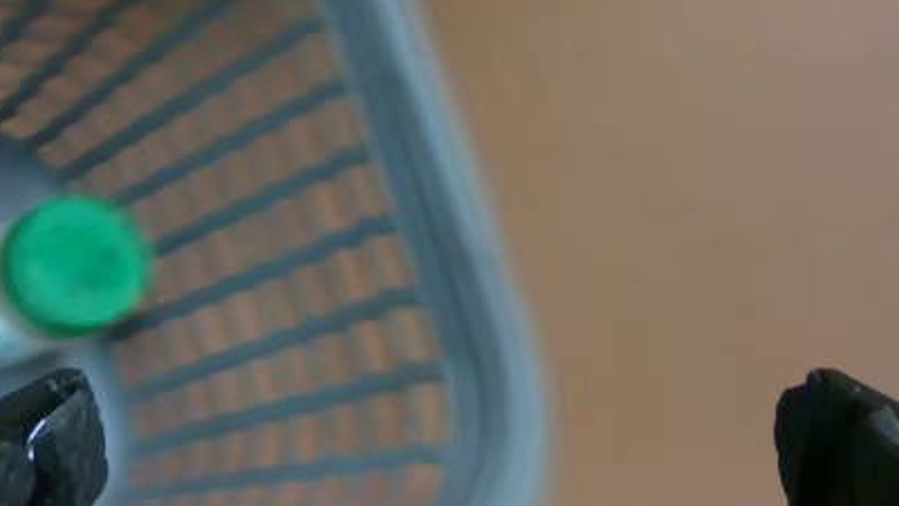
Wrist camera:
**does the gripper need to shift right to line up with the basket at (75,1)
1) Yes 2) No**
2

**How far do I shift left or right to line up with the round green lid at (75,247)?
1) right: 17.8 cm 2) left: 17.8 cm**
2

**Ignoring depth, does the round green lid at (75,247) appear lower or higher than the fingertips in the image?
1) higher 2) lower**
1

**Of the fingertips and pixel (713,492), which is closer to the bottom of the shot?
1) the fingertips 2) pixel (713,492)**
2

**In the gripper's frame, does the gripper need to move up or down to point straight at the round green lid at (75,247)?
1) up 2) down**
2

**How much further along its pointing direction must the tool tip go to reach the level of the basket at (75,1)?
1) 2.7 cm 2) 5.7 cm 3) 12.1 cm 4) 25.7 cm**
4

